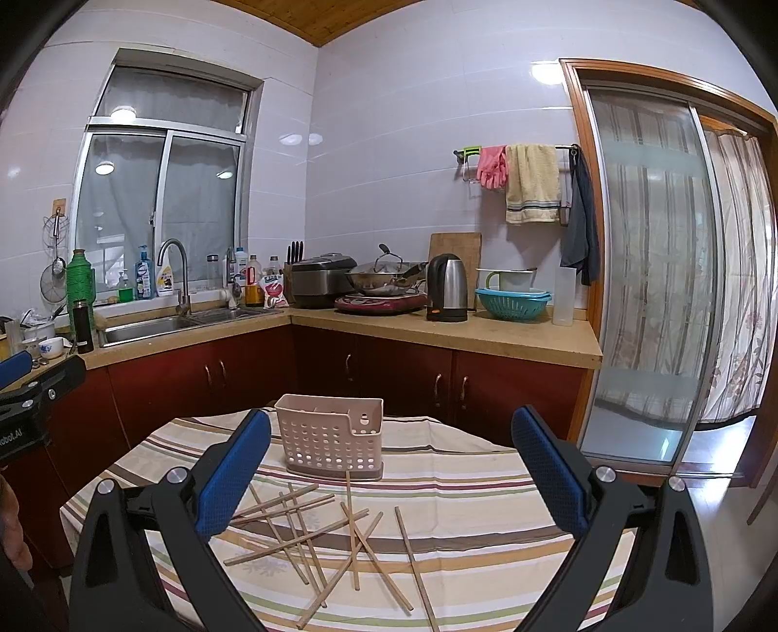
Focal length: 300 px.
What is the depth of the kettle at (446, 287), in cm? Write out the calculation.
Actual size: about 14.2 cm
Opposite edges: (427, 287), (467, 287)
Apparent size = 467 - 427 = 40 px
Distance = focal length * actual size / apparent size = 300 * 14.2 / 40 = 106.5 cm
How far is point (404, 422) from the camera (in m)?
0.744
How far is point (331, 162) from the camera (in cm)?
170.9
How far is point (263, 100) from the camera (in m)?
1.405
